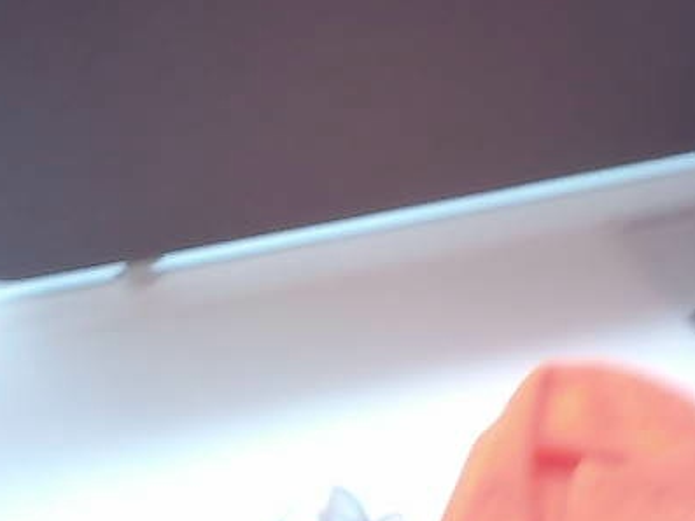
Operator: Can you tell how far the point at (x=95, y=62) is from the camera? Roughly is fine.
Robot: The point at (x=95, y=62) sits about 0.39 m away.
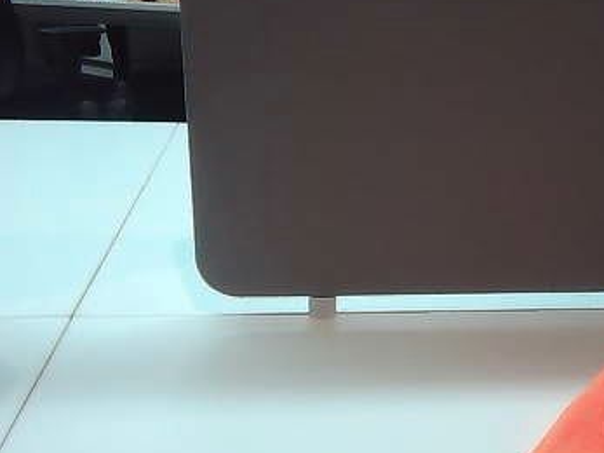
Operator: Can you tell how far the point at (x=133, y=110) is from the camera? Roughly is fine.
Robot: The point at (x=133, y=110) sits about 3.29 m away.
